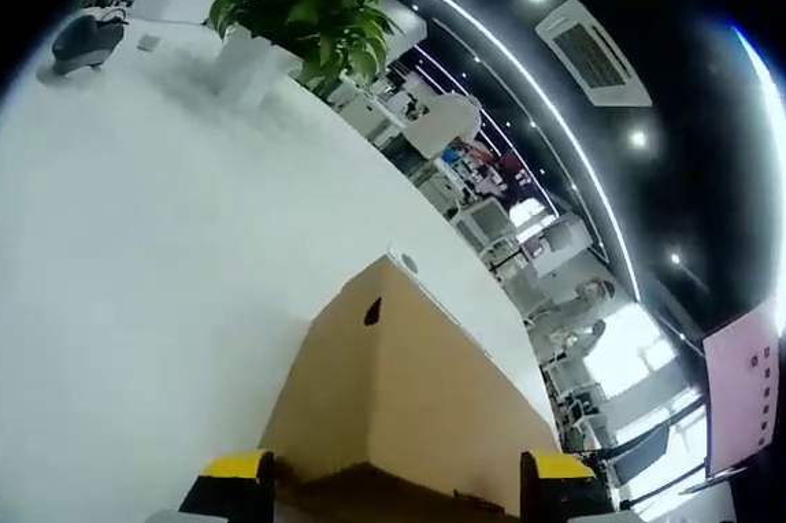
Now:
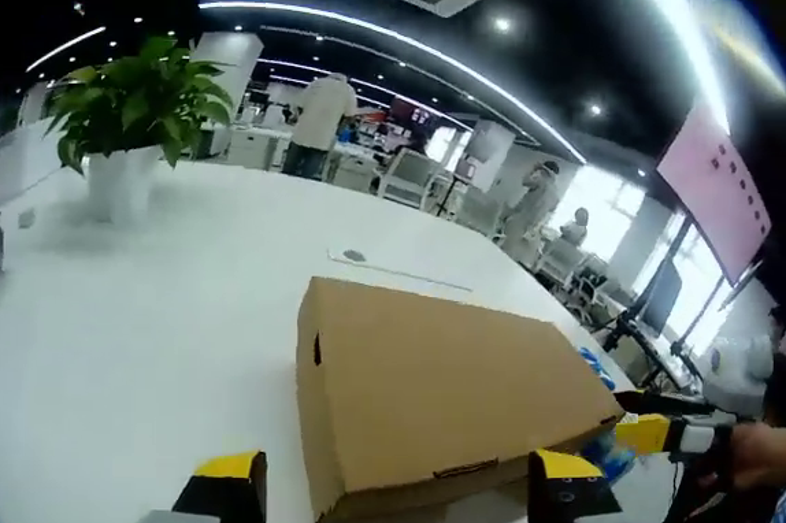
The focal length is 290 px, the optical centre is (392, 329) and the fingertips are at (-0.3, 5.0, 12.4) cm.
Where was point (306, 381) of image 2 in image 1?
[325, 341]
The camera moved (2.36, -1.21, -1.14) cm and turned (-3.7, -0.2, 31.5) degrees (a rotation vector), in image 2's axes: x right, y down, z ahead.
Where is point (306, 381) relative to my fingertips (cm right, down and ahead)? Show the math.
In image 1: (325, 341)
Lens distortion: too large to triangulate
Depth by eye: about 18.4 cm
Right of the camera: about -5.7 cm
Down from the camera: about 3.4 cm
From the fingertips = (right, down, depth) - fingertips = (-5.7, 3.4, 18.4) - (-0.3, 5.0, 12.4) = (-5.4, -1.6, 6.0) cm
Between the fingers? no
